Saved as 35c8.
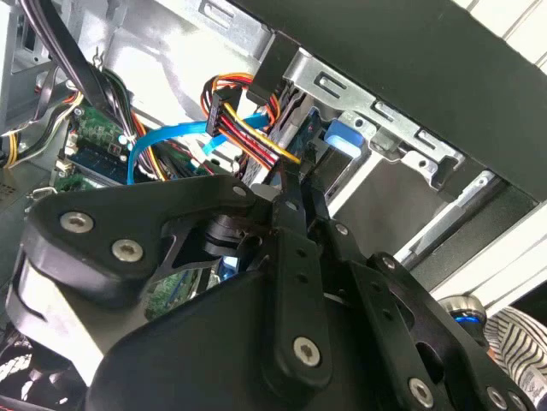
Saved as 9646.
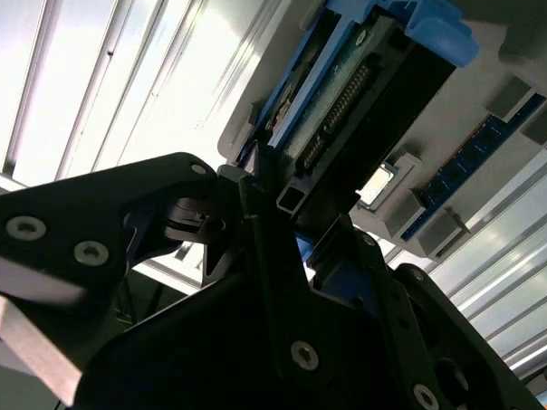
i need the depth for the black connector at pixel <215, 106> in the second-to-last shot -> roughly 15.1 centimeters
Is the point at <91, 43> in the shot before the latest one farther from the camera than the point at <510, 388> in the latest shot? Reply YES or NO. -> YES
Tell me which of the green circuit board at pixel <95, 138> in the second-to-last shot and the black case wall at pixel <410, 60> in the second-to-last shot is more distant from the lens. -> the green circuit board
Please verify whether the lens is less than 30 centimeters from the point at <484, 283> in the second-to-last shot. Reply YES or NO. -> NO
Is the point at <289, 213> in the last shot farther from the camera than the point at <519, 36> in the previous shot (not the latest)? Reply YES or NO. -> NO
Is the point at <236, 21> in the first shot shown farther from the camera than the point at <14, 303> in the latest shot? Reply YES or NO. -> YES
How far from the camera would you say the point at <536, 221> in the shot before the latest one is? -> roughly 35.5 centimeters
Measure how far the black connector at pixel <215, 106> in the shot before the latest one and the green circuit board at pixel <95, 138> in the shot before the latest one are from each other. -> roughly 20.8 centimeters
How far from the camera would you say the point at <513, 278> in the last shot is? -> roughly 33.7 centimeters
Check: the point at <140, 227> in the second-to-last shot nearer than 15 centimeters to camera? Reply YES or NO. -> YES
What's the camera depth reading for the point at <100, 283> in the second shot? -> roughly 6.3 centimeters
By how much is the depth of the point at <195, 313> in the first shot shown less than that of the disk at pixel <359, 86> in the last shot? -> 4.3 centimeters
